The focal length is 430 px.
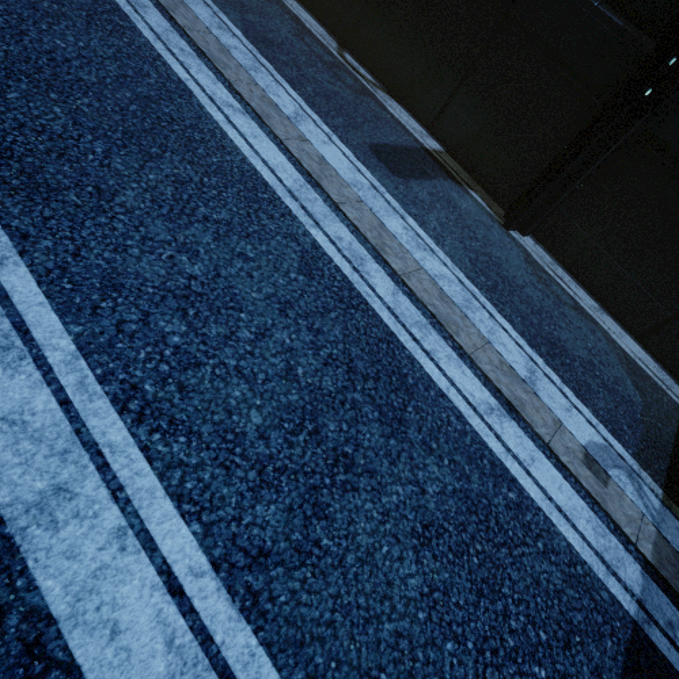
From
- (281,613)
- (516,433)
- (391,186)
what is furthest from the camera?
(391,186)

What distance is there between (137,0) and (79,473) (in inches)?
277

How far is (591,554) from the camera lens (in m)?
3.97

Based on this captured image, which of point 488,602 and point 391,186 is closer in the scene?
point 488,602

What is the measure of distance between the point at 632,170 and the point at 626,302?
89.0 inches

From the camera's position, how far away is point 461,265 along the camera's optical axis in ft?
21.2

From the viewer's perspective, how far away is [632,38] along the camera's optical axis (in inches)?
290

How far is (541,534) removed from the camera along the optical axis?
149 inches

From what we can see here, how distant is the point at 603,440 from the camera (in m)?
5.40

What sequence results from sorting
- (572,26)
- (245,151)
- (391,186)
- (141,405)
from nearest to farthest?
(141,405) < (245,151) < (391,186) < (572,26)

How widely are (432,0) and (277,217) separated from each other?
291 inches

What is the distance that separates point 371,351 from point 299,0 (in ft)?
36.0

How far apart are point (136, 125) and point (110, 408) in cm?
331

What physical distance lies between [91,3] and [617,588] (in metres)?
8.72

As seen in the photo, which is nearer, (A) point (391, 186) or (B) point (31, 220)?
(B) point (31, 220)

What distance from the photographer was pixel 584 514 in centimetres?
430

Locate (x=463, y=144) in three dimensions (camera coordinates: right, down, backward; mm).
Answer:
(2558, -4004, -9508)

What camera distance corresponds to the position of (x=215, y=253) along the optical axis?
3911 millimetres

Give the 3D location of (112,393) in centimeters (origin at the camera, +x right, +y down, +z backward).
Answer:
(-141, 34, -261)

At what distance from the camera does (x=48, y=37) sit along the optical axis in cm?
469

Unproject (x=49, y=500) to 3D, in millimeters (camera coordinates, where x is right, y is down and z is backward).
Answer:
(-1478, 822, -2090)

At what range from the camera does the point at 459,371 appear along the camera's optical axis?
473 centimetres

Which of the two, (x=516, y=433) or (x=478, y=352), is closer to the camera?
(x=516, y=433)
